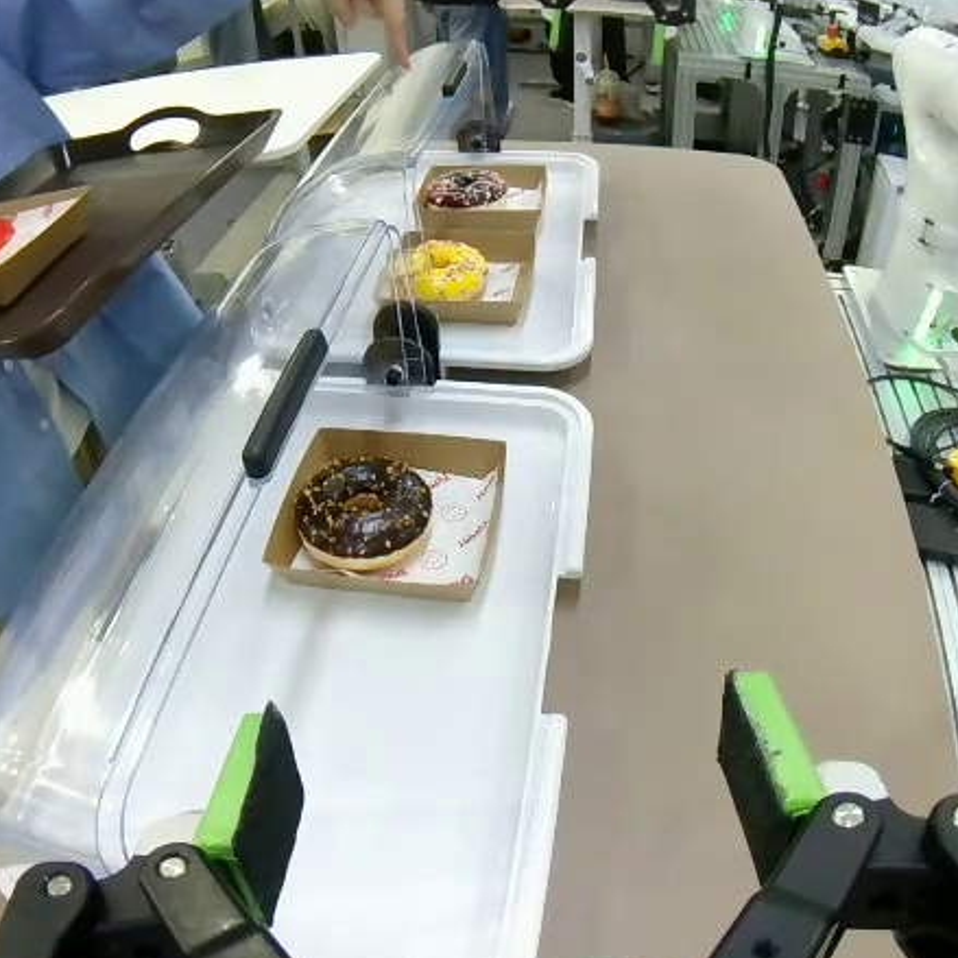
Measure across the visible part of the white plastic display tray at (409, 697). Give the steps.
Physical size ~ 23.5 cm
Edges: (160, 660), (540, 699)
Apparent size = sqrt((540 - 160)**2 + (699 - 660)**2) = 382 px
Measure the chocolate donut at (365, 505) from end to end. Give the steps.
Physical size ~ 9.5 cm
Edges: (295, 513), (430, 513)
Apparent size = 430 - 295 = 135 px
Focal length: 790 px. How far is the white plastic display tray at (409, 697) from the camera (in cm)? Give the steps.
Distance = focal length * physical size / apparent size = 790 * 23.5 / 382 = 48.6 cm
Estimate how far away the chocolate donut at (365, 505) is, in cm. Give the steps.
Distance = focal length * physical size / apparent size = 790 * 9.5 / 135 = 55.6 cm
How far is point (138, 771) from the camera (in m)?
0.416
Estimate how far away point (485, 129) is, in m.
0.940
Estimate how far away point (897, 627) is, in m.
0.496
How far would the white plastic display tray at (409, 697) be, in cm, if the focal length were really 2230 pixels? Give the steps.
Distance = focal length * physical size / apparent size = 2230 * 23.5 / 382 = 137.2 cm
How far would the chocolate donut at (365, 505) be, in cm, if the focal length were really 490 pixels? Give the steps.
Distance = focal length * physical size / apparent size = 490 * 9.5 / 135 = 34.5 cm
